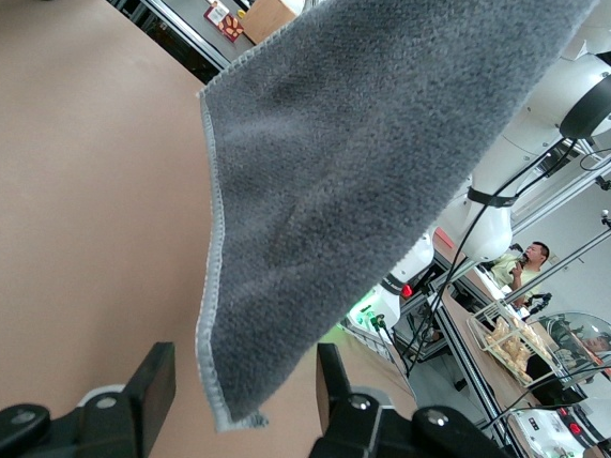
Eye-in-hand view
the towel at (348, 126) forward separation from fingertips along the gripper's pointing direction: 1.1 centimeters.
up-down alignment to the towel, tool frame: 9.3 centimeters up.
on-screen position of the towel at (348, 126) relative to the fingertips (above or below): Above.
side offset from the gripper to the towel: 4.1 centimeters to the right.
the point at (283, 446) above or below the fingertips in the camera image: Below.
